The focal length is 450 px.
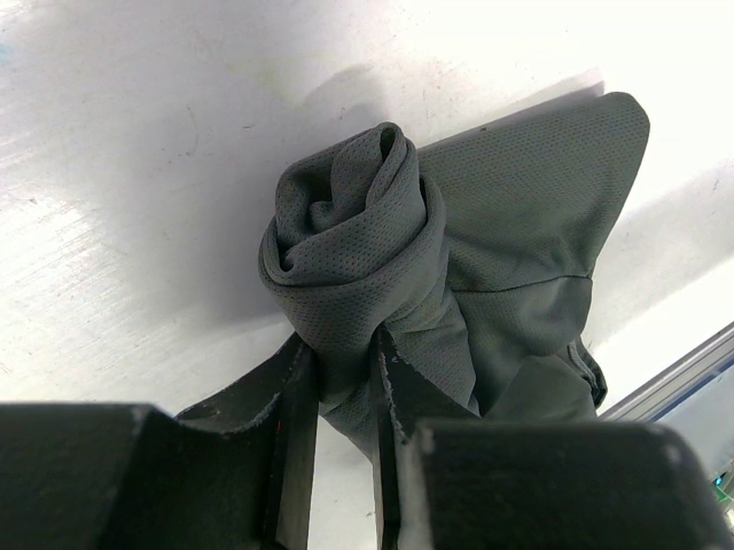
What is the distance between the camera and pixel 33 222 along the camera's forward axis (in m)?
0.106

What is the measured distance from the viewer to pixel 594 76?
158 millimetres

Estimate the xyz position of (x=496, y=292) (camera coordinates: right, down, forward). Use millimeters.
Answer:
(49, 5, 167)

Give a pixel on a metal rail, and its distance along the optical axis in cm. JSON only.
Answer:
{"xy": [677, 378], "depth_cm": 38.2}

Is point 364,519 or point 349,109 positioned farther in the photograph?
point 364,519

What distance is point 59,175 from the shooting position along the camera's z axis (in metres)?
0.103

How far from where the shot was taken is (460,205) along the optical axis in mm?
152

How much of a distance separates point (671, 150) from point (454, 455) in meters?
0.228

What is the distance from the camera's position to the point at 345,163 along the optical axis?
0.401 ft

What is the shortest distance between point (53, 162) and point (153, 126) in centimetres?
2.3

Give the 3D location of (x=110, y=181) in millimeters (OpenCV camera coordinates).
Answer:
(-62, -24, 109)

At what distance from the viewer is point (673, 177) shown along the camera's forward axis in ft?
0.705

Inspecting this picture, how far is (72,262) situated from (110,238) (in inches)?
0.45

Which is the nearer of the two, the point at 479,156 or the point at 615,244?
the point at 479,156

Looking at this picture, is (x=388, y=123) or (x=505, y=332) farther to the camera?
(x=505, y=332)

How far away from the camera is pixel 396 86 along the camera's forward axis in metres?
0.128

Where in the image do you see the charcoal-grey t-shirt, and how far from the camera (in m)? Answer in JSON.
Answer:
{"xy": [356, 252], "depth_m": 0.115}

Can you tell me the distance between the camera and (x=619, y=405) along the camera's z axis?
0.357m
